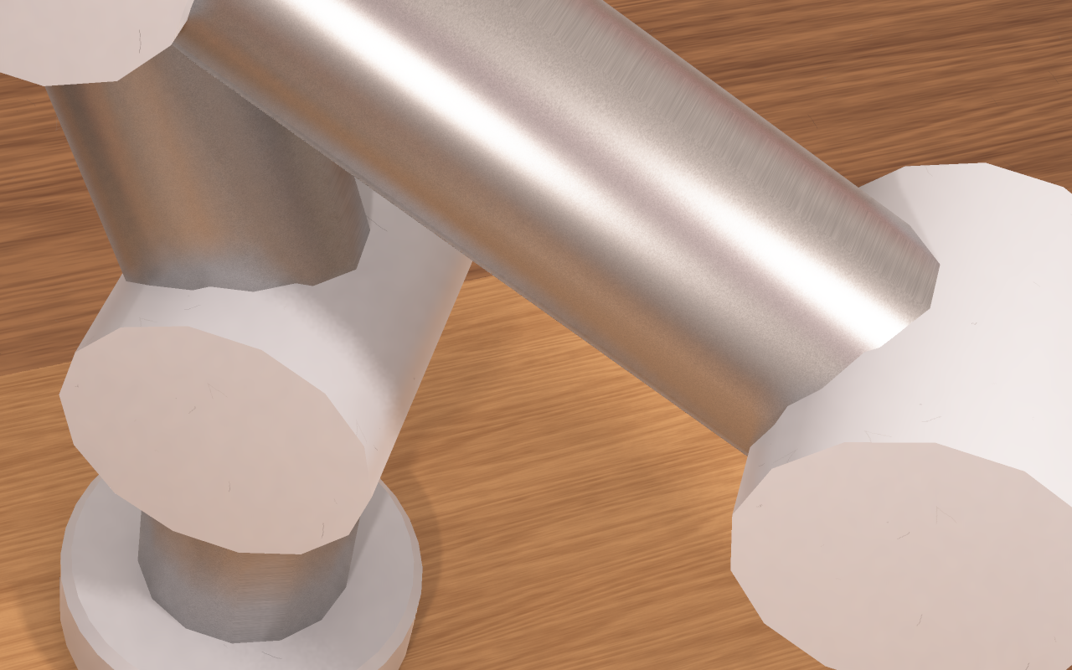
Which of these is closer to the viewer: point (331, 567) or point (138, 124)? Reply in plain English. Of point (331, 567) and point (138, 124), the lower depth value goes to point (138, 124).
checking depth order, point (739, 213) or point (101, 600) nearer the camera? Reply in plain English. Between point (739, 213) and point (101, 600), the one more in the foreground is point (739, 213).
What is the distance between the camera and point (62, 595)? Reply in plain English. The estimated depth of point (62, 595) from the camera is 31.5 in.
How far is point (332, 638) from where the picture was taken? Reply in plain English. In this image, the depth of point (332, 638) is roughly 31.4 in.
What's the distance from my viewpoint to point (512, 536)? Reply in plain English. From the viewpoint of this photo, point (512, 536) is 35.0 in away.
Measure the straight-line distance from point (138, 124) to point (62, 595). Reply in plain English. The distance separating point (138, 124) and point (62, 595) is roughly 10.2 in.
